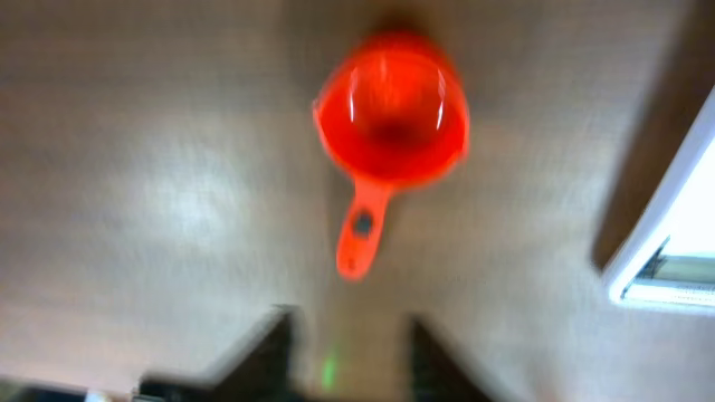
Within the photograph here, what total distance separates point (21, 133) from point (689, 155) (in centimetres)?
33.5

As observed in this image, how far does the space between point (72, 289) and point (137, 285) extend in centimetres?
7.3

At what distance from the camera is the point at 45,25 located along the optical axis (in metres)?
0.170

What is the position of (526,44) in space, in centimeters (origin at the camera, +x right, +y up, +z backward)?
(6.6, 6.2, -14.1)

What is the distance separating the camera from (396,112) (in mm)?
165

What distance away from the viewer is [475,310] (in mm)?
238

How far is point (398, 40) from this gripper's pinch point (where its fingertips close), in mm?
112

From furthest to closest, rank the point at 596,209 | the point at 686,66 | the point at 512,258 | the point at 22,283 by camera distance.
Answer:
the point at 22,283
the point at 512,258
the point at 596,209
the point at 686,66

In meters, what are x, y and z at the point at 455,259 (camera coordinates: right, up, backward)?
(0.057, -0.034, -0.214)

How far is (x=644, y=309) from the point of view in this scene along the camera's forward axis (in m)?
0.213

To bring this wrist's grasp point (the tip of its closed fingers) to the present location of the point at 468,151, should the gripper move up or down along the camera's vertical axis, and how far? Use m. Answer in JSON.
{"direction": "up", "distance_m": 0.058}

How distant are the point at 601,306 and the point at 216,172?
9.50 inches

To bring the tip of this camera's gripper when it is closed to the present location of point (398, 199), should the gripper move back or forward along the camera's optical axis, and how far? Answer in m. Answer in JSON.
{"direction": "forward", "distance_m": 0.100}

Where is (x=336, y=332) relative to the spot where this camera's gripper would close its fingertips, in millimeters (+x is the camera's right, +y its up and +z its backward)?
(-16, -67, -184)

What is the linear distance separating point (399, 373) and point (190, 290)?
0.181 metres

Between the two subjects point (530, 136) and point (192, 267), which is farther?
point (192, 267)

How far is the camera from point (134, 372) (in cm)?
38.7

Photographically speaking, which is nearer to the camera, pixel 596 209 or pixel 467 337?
pixel 596 209

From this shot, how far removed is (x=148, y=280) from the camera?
0.917ft

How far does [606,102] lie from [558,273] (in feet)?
0.334

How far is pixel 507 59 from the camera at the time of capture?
145 millimetres

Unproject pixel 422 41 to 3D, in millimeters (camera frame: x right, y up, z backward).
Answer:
(26, 65, -147)

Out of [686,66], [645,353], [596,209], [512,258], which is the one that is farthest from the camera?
[645,353]

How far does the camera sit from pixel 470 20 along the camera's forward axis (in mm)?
140

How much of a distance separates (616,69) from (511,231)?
8.9 cm

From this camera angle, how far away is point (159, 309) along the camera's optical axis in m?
0.303

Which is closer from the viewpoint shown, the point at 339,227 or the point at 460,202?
the point at 460,202
